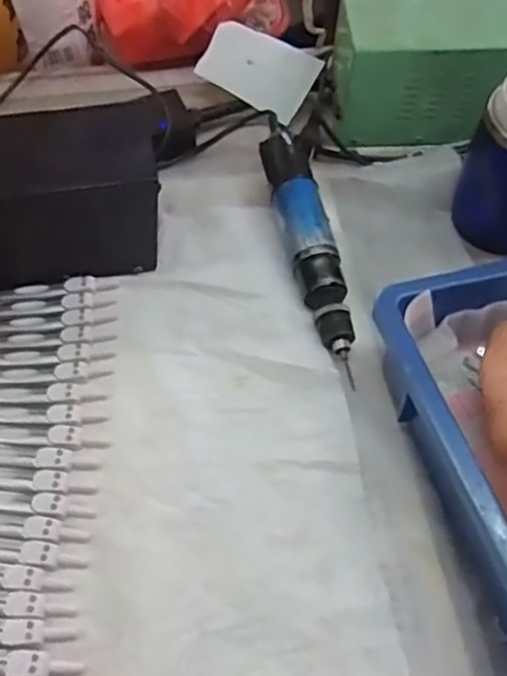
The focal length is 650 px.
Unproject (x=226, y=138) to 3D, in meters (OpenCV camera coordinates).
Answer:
(-0.027, -0.192, 0.629)

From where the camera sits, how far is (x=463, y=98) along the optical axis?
0.601 metres

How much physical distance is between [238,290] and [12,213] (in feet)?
0.590

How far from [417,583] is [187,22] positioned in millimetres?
546

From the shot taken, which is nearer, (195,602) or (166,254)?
(195,602)

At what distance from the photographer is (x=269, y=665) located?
371 millimetres

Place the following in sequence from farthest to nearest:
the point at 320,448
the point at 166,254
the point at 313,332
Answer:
the point at 166,254 → the point at 313,332 → the point at 320,448

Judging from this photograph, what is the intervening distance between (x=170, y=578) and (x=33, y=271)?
0.866ft

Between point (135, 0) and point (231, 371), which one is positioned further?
point (135, 0)

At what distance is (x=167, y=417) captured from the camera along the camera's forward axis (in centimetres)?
46.1

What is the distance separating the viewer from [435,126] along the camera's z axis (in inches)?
24.58

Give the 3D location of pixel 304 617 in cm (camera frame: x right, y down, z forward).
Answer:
(3.0, 16.5, 38.6)

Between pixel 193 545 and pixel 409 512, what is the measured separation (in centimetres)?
14.2

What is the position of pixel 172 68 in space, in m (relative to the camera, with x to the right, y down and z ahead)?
(-0.086, -0.285, 0.689)

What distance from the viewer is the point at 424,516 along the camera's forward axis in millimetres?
427

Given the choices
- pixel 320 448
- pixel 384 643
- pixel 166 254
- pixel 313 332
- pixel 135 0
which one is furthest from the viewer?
pixel 135 0

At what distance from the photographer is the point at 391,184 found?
0.581 meters

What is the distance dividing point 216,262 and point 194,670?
30.4 centimetres

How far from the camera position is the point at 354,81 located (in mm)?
572

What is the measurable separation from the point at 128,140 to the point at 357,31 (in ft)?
0.750

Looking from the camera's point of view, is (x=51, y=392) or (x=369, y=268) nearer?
(x=51, y=392)

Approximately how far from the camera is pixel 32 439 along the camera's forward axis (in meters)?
0.445

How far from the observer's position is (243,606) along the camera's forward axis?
387 mm
